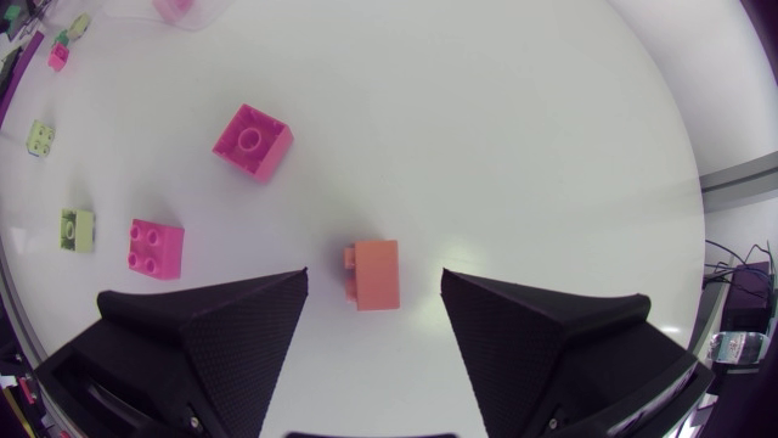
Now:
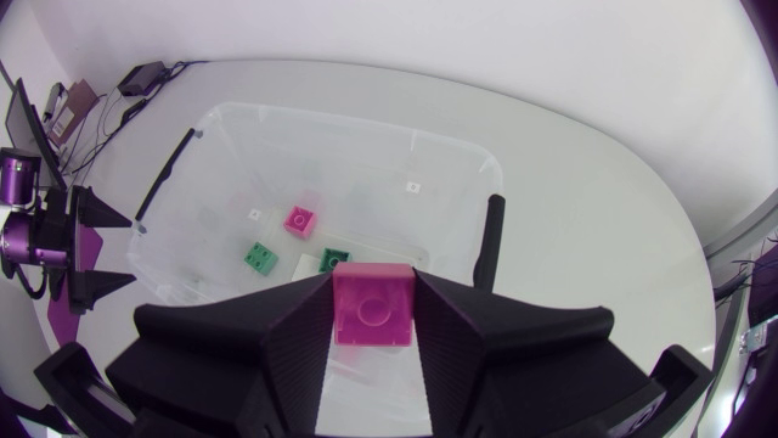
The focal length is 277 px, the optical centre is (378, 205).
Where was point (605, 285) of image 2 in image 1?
[555, 62]
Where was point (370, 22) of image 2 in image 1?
out of view
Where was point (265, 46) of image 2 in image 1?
out of view
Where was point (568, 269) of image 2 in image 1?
[485, 8]
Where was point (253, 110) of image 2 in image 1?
out of view
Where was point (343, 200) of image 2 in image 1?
out of view
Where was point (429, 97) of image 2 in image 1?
out of view
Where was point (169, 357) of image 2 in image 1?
on the gripper
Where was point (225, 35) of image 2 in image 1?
out of view
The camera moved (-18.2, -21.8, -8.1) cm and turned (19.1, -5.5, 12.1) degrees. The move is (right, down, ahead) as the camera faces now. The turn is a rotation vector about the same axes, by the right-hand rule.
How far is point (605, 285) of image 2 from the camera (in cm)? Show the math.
In image 1: (555, 62)
Lens distortion: too large to triangulate
Depth by eye ≈ 29.7 cm
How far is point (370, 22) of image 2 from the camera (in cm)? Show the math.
In image 1: out of view, so can't triangulate
Depth by eye ≈ 44.4 cm
